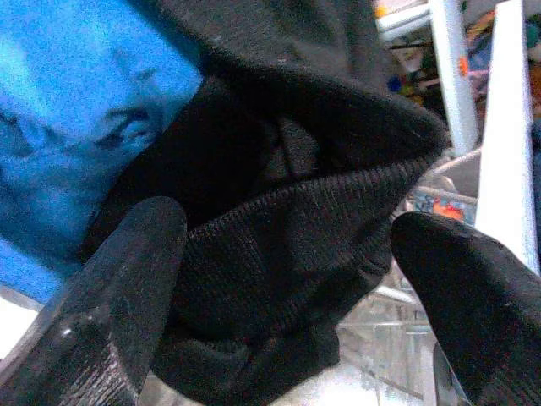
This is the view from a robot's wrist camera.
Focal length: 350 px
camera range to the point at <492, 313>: 7 cm
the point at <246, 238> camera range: 10 cm
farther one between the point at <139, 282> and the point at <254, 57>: the point at <254, 57>
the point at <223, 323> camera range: 12 cm
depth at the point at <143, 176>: 12 cm
